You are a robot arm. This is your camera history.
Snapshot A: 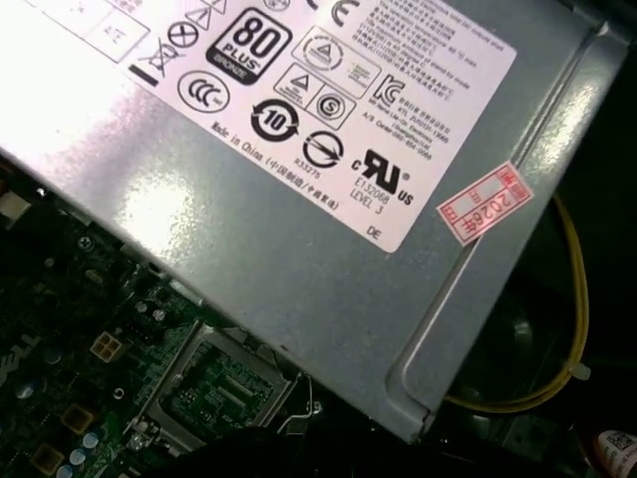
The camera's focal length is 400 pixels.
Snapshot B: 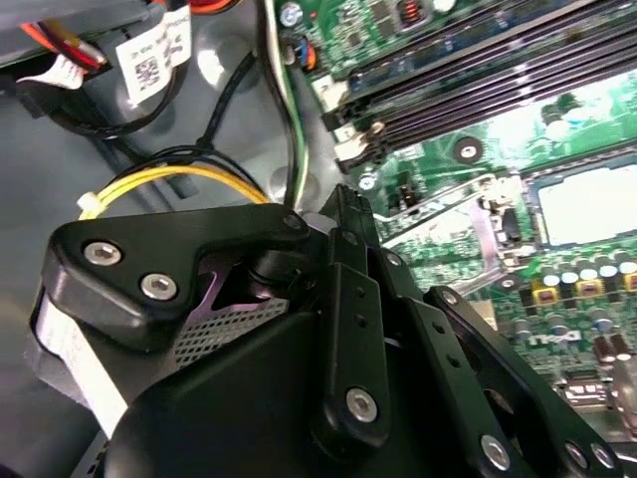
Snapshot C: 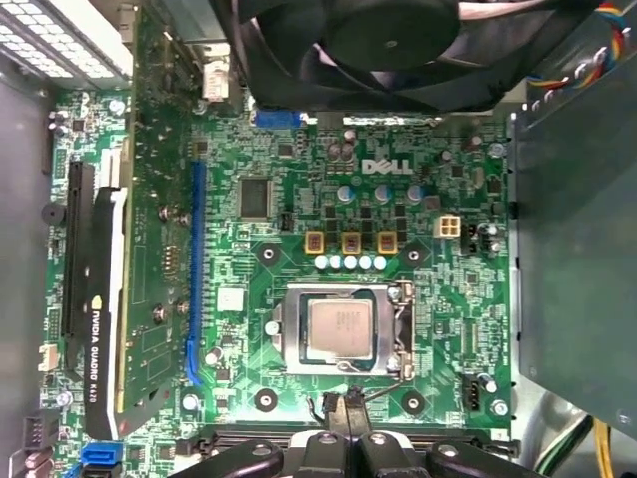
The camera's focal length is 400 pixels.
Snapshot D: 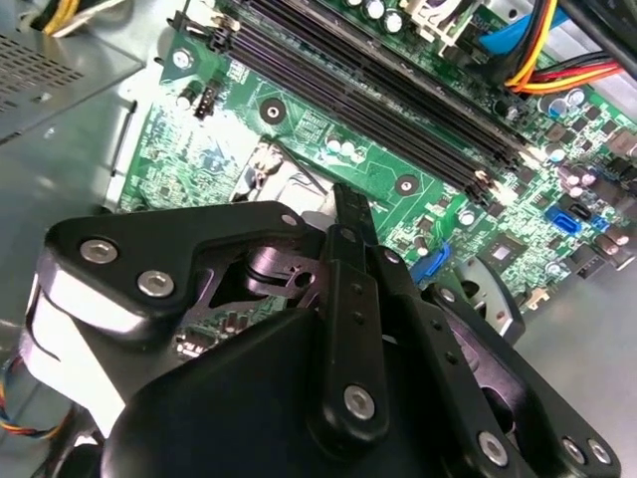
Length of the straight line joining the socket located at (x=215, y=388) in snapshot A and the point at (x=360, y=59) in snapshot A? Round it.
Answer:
16 cm
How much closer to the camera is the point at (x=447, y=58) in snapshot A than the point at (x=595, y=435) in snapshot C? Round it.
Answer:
11 cm
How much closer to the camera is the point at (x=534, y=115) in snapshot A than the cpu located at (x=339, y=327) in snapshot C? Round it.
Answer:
13 cm
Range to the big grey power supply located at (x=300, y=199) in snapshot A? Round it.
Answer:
6 cm
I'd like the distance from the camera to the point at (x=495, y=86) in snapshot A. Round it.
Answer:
6 cm
